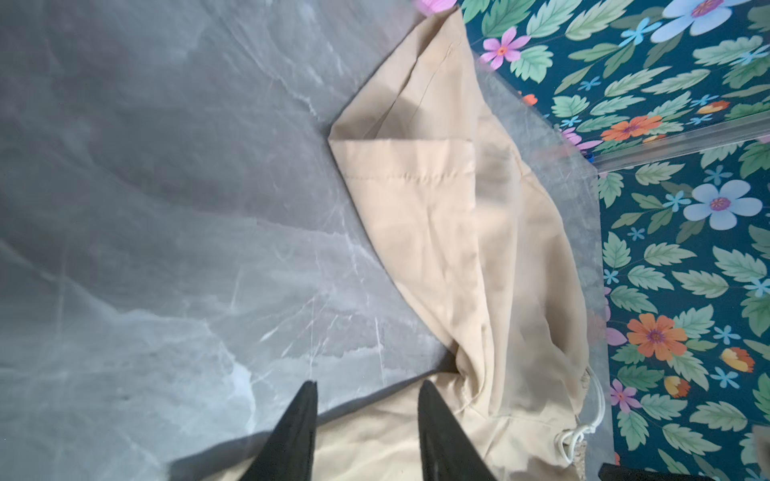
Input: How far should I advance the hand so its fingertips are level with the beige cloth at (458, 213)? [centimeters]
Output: About 11.7 centimeters.
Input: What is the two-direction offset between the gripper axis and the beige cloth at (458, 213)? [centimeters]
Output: Shift 6.5 centimeters to the right and 2.0 centimeters up.
